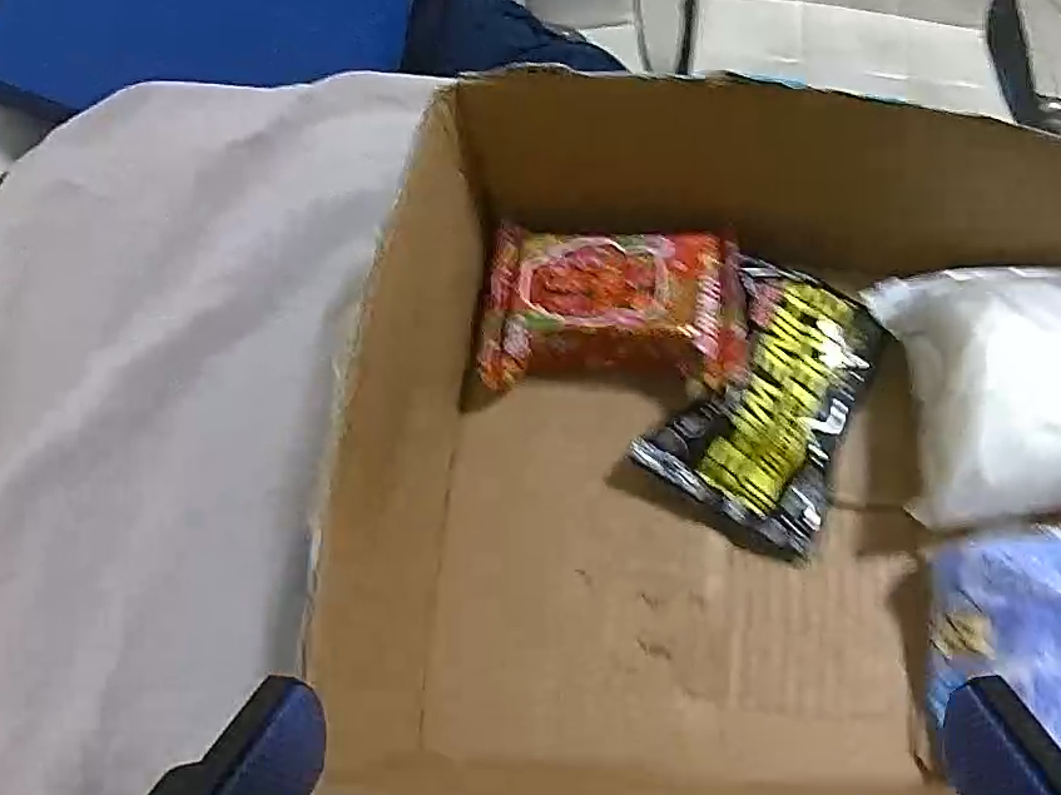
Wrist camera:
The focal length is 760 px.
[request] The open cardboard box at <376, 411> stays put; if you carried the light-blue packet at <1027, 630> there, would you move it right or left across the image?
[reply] left
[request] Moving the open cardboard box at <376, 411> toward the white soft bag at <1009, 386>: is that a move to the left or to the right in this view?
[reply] right
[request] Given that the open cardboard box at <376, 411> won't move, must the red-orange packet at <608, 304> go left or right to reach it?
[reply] left
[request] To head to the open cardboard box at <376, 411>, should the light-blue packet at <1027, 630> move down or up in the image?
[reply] up
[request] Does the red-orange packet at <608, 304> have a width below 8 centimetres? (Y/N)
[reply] Y
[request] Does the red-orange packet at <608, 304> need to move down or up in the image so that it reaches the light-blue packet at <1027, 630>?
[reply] down
